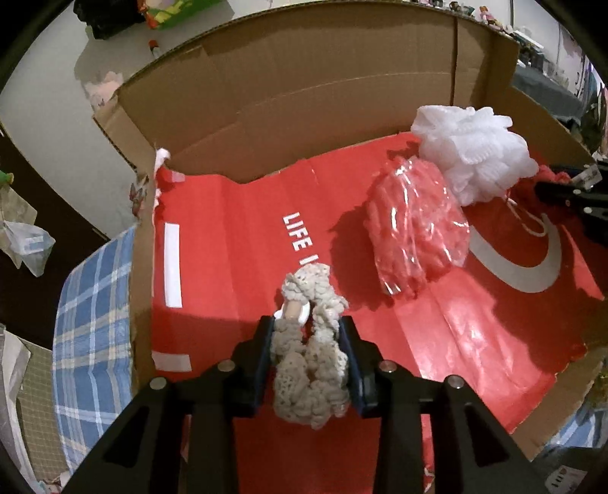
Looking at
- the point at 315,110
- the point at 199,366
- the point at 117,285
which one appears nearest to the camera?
the point at 199,366

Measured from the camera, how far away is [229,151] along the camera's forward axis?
165 millimetres

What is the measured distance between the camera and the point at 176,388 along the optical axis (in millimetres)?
64

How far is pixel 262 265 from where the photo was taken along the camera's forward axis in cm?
15.8

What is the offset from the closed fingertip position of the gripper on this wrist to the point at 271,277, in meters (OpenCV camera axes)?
(-0.021, -0.025, 0.022)

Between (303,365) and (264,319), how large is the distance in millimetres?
30

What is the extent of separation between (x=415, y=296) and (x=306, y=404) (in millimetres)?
86

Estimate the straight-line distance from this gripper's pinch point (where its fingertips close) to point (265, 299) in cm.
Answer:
3.1

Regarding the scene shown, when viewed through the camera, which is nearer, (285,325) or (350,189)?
(285,325)

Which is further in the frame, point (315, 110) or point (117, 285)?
point (117, 285)

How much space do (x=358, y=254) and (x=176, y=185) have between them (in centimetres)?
14.4

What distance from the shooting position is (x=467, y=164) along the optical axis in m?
0.11

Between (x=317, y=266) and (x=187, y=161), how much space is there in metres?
0.14

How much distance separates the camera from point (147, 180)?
0.12 meters

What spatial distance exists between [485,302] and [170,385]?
17.0 cm

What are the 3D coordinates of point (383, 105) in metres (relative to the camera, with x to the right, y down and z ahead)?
(0.071, -0.141, 0.164)

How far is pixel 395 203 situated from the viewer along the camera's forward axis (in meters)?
0.10

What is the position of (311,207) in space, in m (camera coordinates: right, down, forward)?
(0.005, -0.042, 0.172)

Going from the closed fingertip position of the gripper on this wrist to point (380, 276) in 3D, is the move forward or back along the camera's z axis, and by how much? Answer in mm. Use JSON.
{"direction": "back", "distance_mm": 25}

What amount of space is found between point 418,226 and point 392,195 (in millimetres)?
19

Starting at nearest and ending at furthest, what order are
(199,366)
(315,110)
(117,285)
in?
(199,366)
(315,110)
(117,285)

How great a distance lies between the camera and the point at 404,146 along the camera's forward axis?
0.611ft

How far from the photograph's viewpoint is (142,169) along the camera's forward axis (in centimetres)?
11.8

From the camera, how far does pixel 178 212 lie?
0.472ft

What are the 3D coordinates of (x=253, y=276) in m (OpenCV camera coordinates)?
(-0.033, 0.008, 0.149)

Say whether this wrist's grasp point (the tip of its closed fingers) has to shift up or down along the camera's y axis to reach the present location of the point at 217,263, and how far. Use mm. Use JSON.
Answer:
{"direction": "up", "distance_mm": 35}

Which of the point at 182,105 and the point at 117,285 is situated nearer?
the point at 182,105
